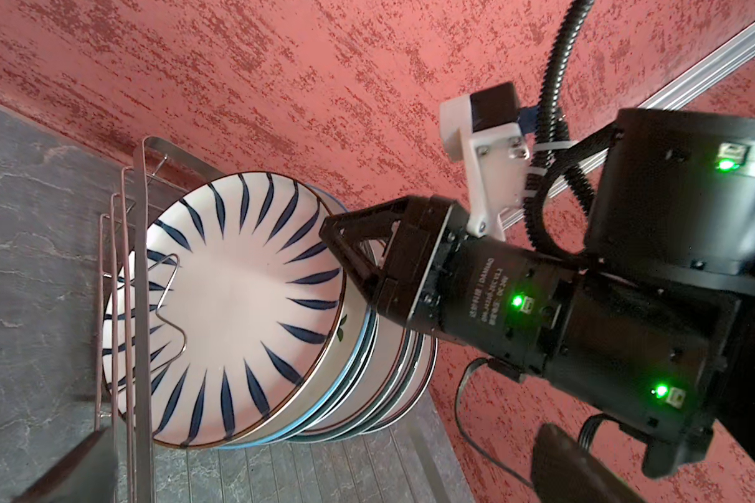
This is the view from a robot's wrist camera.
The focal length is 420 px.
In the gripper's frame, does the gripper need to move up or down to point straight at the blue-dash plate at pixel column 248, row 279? down
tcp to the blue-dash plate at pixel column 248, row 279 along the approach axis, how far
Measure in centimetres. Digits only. 20.8
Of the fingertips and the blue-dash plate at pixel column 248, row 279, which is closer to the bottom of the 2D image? the fingertips
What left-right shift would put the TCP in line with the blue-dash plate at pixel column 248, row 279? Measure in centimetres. 5.5 left
